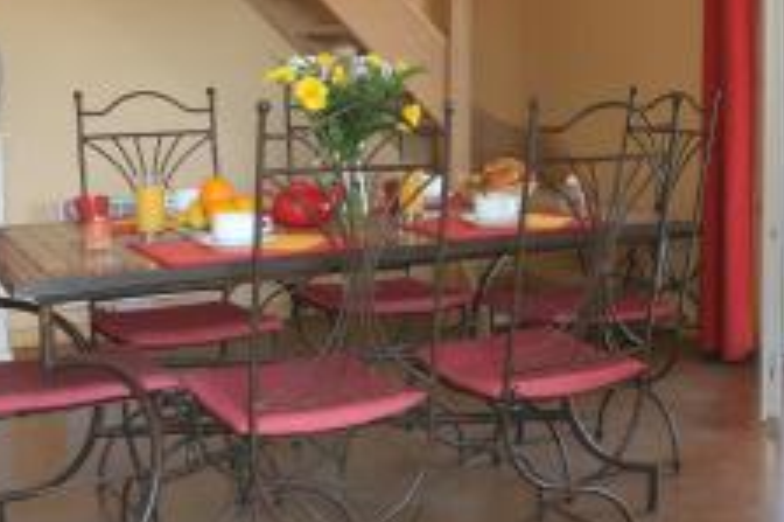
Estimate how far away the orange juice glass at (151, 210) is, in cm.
325.8
